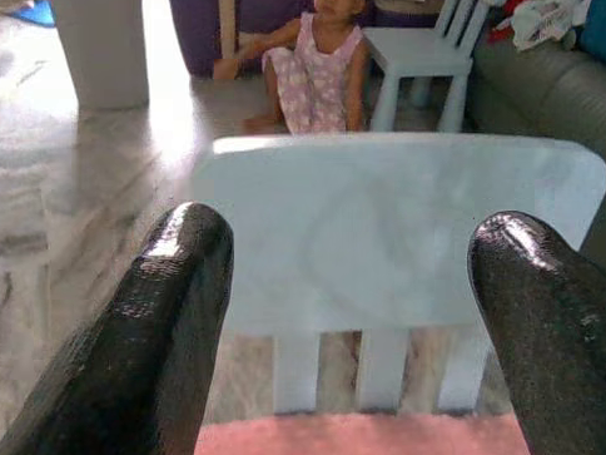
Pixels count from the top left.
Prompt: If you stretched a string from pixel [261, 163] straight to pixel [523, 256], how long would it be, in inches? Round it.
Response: Somewhere around 12 in.

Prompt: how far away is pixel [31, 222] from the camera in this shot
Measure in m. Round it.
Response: I'd say 1.21 m.

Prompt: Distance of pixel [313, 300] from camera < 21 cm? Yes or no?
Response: no

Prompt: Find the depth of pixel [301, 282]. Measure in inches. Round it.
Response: Close to 18 in.

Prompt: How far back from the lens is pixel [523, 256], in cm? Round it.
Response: Somewhere near 9 cm.

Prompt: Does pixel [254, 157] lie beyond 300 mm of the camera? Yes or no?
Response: yes

